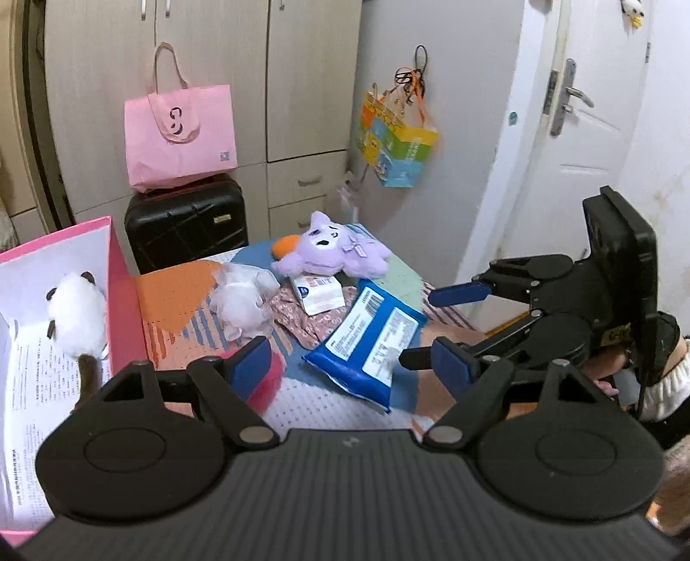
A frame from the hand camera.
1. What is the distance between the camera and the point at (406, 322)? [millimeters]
316 millimeters
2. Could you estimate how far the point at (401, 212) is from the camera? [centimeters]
105.9 centimeters
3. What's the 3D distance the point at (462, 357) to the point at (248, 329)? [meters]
0.220 meters
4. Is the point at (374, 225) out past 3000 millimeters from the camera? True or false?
false
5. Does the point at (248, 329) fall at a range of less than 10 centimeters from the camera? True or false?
false
